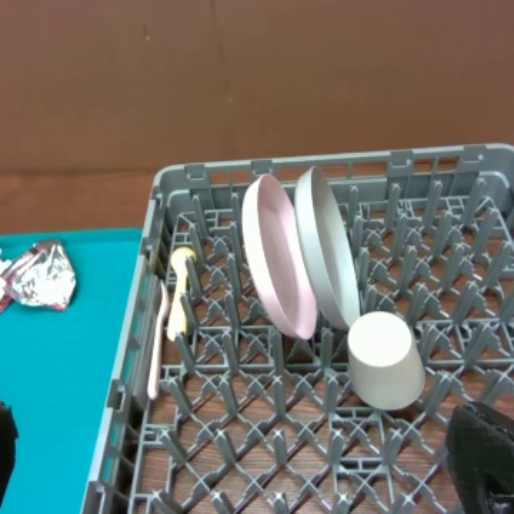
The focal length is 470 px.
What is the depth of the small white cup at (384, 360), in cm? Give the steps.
Real size ≈ 6.6 cm
Edge pixels: (348, 370), (417, 352)
Size in pixels = √((417 − 348)² + (370 − 352)²) = 71 px
Depth = focal length × real size / size in pixels = 470 × 6.6 / 71 = 43.7 cm
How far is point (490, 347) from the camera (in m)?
0.53
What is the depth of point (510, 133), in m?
0.69
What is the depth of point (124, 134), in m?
0.77
